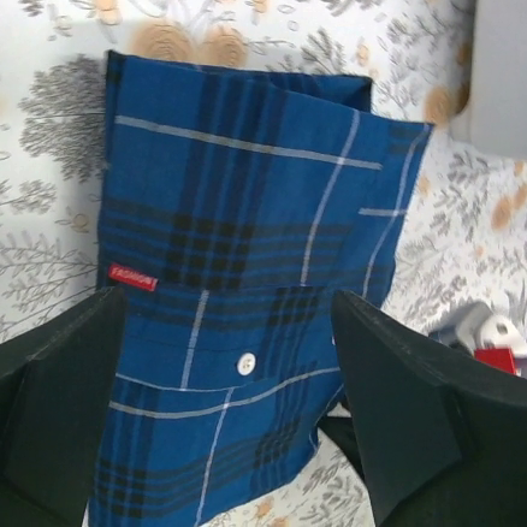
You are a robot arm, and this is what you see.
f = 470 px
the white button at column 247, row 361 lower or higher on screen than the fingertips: lower
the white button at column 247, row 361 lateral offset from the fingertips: right: 0.010 m
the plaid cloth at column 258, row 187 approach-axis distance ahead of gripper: 0.082 m
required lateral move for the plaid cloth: right
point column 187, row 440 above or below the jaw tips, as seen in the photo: below
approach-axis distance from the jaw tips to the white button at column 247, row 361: 0.034 m
